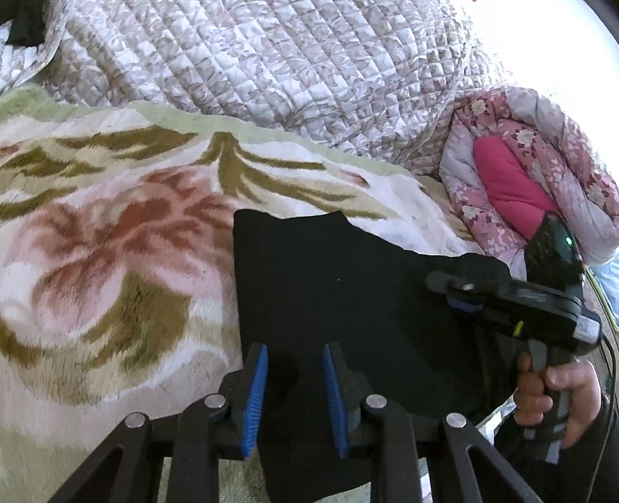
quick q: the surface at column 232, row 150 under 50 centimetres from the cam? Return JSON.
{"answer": true}
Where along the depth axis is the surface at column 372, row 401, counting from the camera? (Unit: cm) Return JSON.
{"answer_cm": 7.4}
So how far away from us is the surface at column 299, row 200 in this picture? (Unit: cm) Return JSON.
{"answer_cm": 28.4}
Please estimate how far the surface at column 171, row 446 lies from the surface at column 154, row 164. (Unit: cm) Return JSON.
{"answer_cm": 26.1}
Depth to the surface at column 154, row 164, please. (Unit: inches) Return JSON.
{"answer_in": 9.2}
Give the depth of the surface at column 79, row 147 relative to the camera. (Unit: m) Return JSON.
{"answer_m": 0.176}
